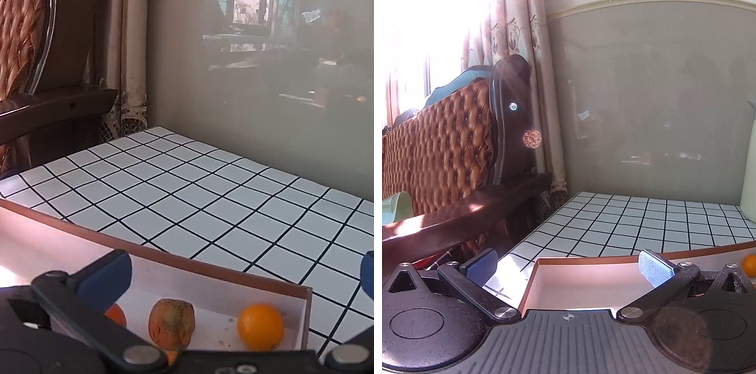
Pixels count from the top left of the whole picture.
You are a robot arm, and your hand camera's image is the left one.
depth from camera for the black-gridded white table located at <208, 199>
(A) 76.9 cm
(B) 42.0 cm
(B) 42.0 cm
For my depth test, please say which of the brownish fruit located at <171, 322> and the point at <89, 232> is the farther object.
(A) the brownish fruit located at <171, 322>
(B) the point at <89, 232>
(B) the point at <89, 232>
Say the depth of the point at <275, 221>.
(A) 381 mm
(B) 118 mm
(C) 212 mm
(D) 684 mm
(A) 381 mm
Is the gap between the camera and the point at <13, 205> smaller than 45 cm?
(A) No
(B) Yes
(B) Yes
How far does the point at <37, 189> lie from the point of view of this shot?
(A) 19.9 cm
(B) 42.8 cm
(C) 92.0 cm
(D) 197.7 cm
(B) 42.8 cm
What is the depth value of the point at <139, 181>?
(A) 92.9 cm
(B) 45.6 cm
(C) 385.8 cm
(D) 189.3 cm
(B) 45.6 cm
